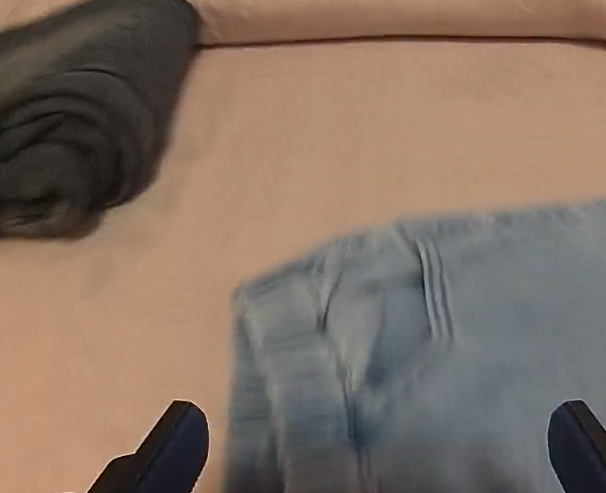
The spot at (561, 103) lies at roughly 31.1 cm from the camera.
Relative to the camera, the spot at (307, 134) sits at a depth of 31.6 cm.
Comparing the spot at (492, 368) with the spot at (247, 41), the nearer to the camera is the spot at (492, 368).
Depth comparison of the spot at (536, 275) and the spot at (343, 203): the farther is the spot at (343, 203).
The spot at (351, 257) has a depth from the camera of 23.0 cm.
